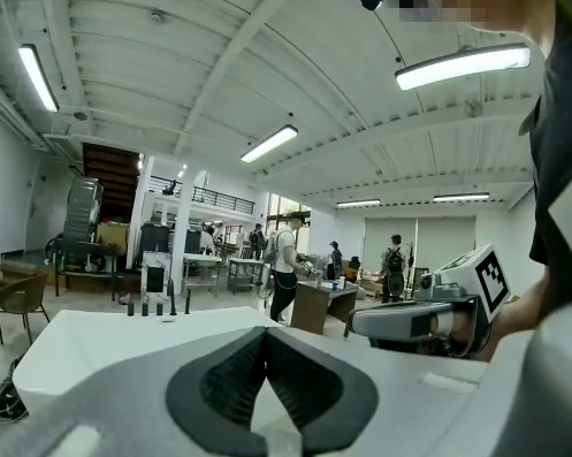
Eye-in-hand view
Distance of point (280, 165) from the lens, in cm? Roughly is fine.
340 cm
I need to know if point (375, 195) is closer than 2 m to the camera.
no
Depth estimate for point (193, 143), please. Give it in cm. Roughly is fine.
275 cm
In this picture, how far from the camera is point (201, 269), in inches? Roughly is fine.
135 in
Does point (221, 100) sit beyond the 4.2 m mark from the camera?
no
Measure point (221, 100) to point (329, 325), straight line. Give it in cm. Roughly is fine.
356 cm
